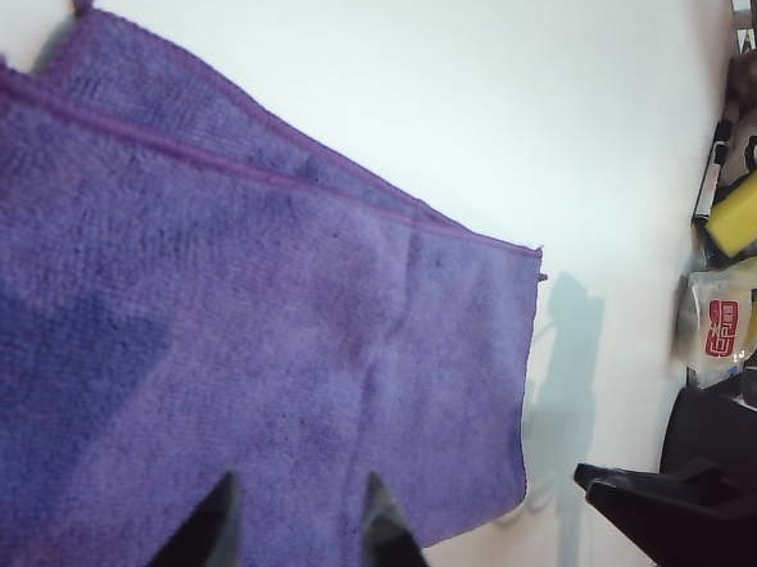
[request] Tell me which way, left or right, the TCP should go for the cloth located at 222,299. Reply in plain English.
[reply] Measured against the claw, the cloth located at 222,299 lies left.
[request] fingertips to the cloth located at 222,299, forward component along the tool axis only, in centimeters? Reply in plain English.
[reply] In the gripper's forward direction, the gap from the tips to the cloth located at 222,299 measures 6.1 centimeters.
